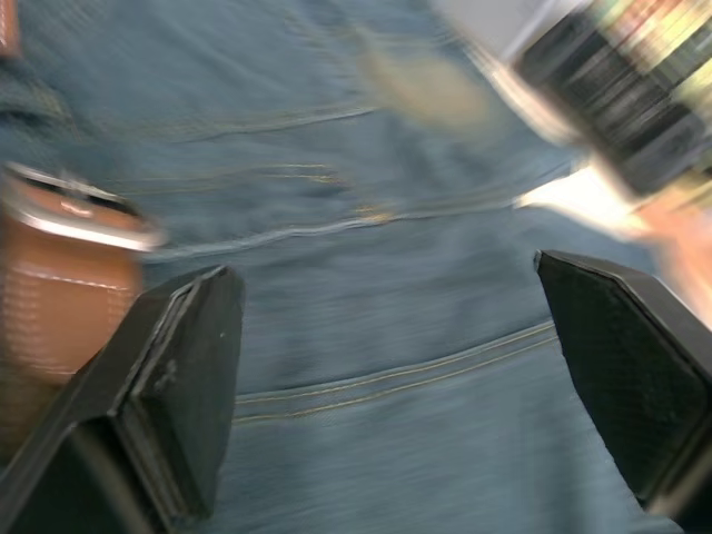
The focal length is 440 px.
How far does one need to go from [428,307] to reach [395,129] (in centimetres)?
15.9

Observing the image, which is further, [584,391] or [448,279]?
[448,279]

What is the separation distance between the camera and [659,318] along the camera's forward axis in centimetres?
6.5

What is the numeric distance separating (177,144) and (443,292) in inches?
6.17

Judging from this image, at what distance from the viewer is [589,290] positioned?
8.1 cm

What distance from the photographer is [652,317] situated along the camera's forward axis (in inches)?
2.60

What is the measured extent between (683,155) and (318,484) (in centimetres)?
49.1

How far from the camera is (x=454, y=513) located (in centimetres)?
16.3

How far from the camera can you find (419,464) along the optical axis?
0.170m

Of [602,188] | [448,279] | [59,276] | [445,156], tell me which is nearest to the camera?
[59,276]

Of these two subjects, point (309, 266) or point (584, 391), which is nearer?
point (584, 391)

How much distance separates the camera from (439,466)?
17.4cm

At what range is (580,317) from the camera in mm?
84

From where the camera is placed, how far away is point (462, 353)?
0.215 metres

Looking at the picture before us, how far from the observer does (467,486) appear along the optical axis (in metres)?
0.173

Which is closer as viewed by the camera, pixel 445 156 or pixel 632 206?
pixel 445 156

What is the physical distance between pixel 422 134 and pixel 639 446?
0.297 metres

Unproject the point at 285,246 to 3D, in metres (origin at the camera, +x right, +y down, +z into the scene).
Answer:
(-0.034, -0.007, 0.208)

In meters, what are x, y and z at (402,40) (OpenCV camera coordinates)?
(0.045, -0.219, 0.434)

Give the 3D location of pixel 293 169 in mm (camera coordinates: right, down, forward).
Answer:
(-36, -51, 248)

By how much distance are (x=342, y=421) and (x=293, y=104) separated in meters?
0.210

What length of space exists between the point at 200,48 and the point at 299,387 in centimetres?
23.4

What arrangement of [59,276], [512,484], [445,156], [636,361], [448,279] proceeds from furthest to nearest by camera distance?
[445,156] → [448,279] → [512,484] → [59,276] → [636,361]
